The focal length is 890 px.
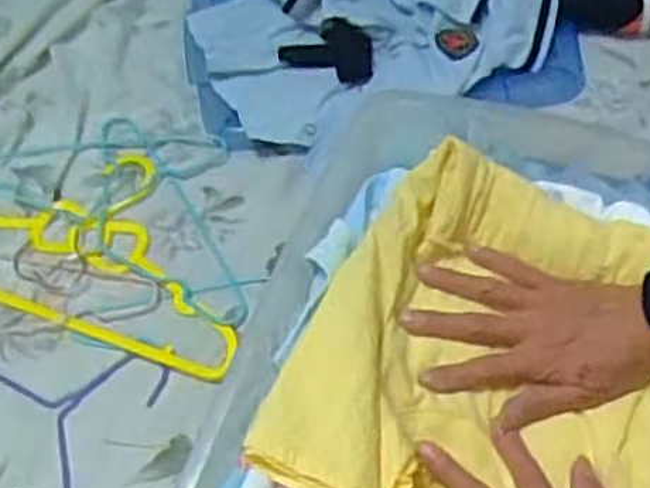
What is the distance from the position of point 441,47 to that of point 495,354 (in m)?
0.470

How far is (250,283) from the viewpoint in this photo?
86.3 centimetres

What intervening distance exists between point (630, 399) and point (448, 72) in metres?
0.492

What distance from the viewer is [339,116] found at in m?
0.915

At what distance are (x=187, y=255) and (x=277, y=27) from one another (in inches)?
11.59

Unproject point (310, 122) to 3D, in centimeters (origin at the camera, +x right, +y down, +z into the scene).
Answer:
(-1.5, -12.6, 92.8)

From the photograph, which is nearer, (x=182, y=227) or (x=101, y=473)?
(x=101, y=473)

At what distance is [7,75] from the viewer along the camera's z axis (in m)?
0.989

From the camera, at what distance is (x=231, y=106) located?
96.3cm

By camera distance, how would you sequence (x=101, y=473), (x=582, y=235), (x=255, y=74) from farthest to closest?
(x=255, y=74), (x=101, y=473), (x=582, y=235)

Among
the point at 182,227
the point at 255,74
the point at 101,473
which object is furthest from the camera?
the point at 255,74

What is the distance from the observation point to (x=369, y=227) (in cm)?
63.9

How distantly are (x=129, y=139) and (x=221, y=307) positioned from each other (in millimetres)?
238

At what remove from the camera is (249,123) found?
0.944 metres

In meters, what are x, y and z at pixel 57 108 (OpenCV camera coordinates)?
(-0.293, -0.148, 0.987)

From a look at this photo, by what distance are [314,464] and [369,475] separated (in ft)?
0.111

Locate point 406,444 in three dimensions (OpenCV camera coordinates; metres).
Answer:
(0.050, 0.124, 0.549)

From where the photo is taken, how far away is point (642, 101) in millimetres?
948

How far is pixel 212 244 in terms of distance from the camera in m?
0.888

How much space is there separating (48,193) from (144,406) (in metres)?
0.262

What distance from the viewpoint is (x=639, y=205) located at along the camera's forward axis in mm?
650

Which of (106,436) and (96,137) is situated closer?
(106,436)

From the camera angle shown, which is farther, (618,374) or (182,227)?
(182,227)
